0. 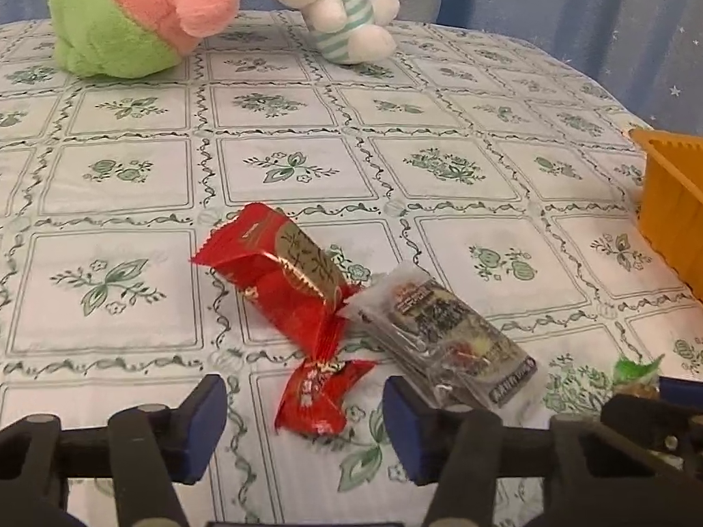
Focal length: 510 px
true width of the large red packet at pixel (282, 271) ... 3 cm.
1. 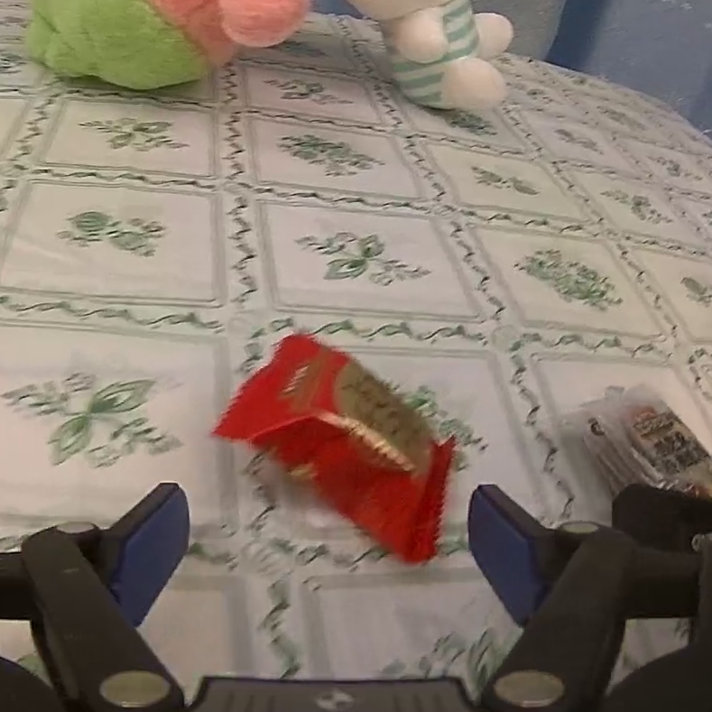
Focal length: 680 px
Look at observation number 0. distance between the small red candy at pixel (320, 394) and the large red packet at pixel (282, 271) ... 5 cm.
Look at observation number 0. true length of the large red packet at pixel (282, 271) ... 6 cm.
